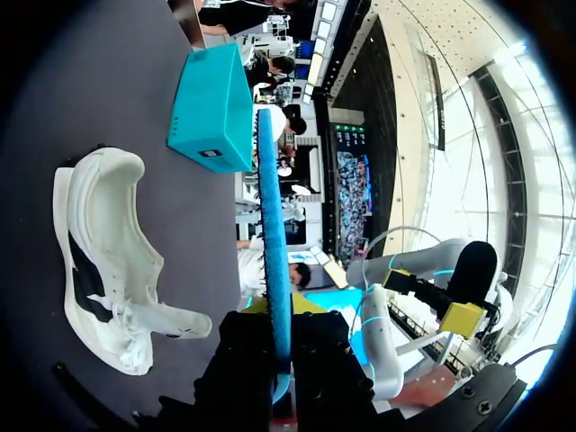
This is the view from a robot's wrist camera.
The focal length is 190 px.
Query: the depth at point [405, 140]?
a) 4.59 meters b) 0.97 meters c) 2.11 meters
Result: a
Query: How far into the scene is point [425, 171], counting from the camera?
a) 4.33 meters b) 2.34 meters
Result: a
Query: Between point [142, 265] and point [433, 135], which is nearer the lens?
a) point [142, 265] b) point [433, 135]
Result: a
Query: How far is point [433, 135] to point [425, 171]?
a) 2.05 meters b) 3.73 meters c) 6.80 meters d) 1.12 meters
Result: d
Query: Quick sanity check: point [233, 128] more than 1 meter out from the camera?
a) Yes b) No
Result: b
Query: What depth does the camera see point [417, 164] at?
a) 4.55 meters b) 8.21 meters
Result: a
